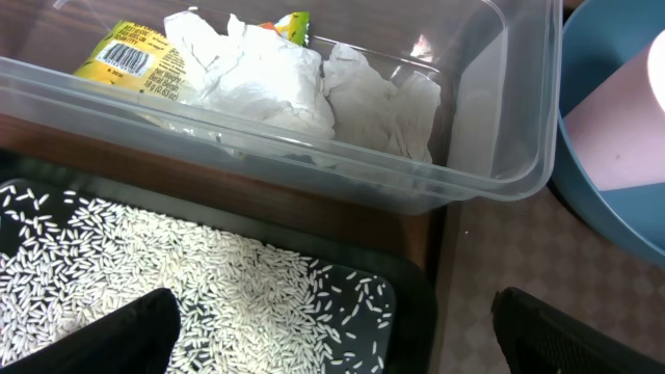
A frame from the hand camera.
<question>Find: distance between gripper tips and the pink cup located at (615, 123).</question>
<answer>18.4 cm</answer>
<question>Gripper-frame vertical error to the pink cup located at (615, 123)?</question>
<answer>up by 2.5 cm</answer>
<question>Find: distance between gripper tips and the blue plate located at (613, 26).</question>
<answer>29.4 cm</answer>
